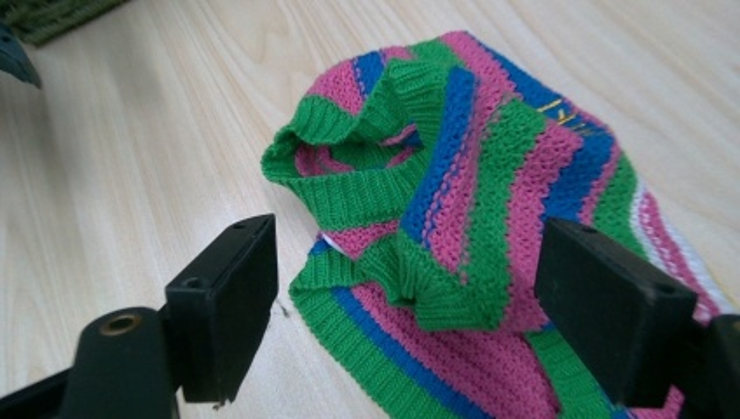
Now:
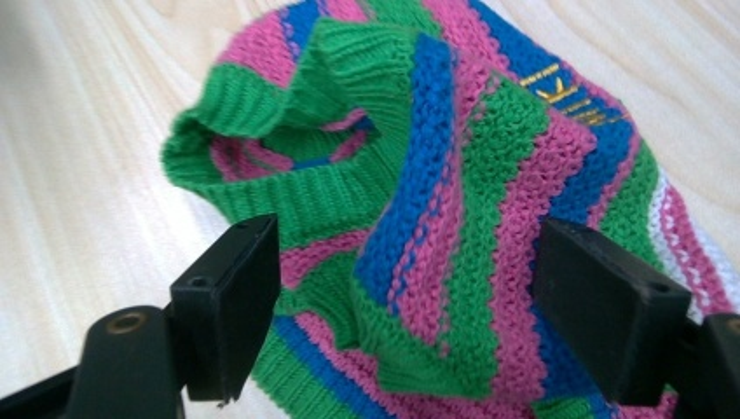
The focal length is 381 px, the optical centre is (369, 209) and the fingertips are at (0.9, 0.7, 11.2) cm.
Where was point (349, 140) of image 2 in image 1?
[400, 154]
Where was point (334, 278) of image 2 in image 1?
[387, 251]
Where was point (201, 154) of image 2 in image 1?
[288, 160]
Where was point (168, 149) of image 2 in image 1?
[268, 154]
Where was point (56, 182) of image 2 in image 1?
[167, 183]
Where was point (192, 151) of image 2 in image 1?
[283, 157]
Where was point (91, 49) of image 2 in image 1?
[199, 86]
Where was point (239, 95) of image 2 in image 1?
[322, 117]
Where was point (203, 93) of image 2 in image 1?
[297, 115]
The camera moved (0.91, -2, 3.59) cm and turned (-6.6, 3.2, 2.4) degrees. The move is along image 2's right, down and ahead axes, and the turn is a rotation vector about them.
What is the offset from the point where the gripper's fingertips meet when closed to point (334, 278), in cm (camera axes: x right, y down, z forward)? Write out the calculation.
Same point in image 1: (387, 251)
Lens distortion: small
With the camera's turn undone = (387, 251) rotated by (6.6, -3.2, -2.4) degrees = (366, 207)
Disparity in y = 207 − 278 = -71 px
Pixels from centre = 207 − 209 = -2 px
Depth = (focal length × move down − pixels from centre × move ahead) / disparity = (381 × (-2) − (-2) × 3.59) / (-71) = (-762 − (-7.18)) / (-71) = -754.82 / (-71) = 10.6 cm
Right of the camera = (x − centre x) × depth / focal length = (334 − 369) × 10.6 / 381 = -1.0 cm
Down from the camera = (y − centre y) × depth / focal length = (278 − 209) × 10.6 / 381 = 1.9 cm
From the fingertips = (right, down, depth) − fingertips = (-1.0, 1.9, 10.6) − (0.9, 0.7, 11.2) = (-1.9, 1.2, -0.6) cm
Would the fingertips close on that exact spot? maybe
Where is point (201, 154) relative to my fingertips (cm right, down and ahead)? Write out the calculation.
Same point in image 1: (288, 160)
Lens distortion: small
With the camera's turn undone = (288, 160) rotated by (6.6, -3.2, -2.4) degrees = (260, 118)
Disparity in x = 260 − 201 = 59 px
Pixels from centre = 260 − 369 = -109 px
Depth = (focal length × move right − pixels from centre × move ahead) / disparity = (381 × 0.91 − (-109) × 3.59) / 59 = (346.71 − (-391.31)) / 59 = 738.02 / 59 = 12.5 cm
Right of the camera = (x − centre x) × depth / focal length = (201 − 369) × 12.5 / 381 = -5.5 cm
Down from the camera = (y − centre y) × depth / focal length = (154 − 209) × 12.5 / 381 = -1.8 cm
From the fingertips = (right, down, depth) − fingertips = (-5.5, -1.8, 12.5) − (0.9, 0.7, 11.2) = (-6.4, -2.5, 1.3) cm
Would the fingertips close on that exact spot? no
